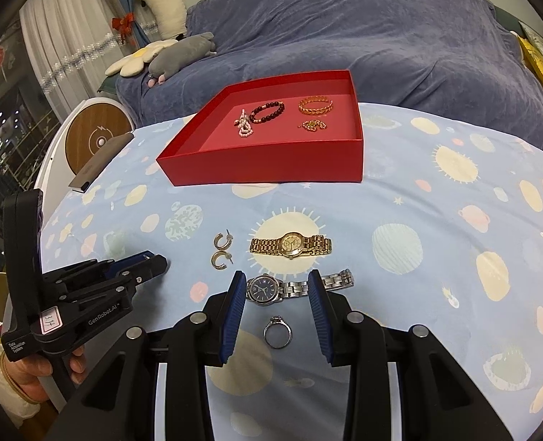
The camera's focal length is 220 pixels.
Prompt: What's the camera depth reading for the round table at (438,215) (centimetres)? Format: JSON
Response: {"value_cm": 16.3}

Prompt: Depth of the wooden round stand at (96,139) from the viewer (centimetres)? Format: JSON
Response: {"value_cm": 83.5}

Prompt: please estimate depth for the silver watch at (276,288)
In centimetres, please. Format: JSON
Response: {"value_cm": 16.2}

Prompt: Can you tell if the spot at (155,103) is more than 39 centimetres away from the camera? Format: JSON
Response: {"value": true}

